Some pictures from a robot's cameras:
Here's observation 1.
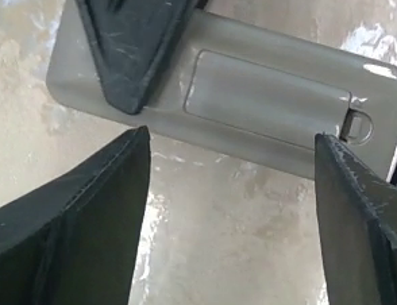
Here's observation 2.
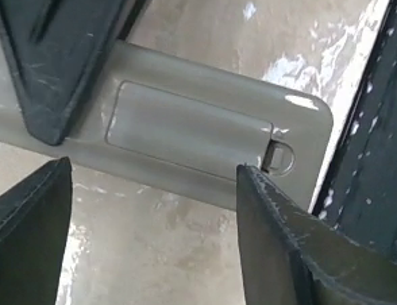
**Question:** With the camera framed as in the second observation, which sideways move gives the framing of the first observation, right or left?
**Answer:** left

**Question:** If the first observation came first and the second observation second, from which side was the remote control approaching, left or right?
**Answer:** right

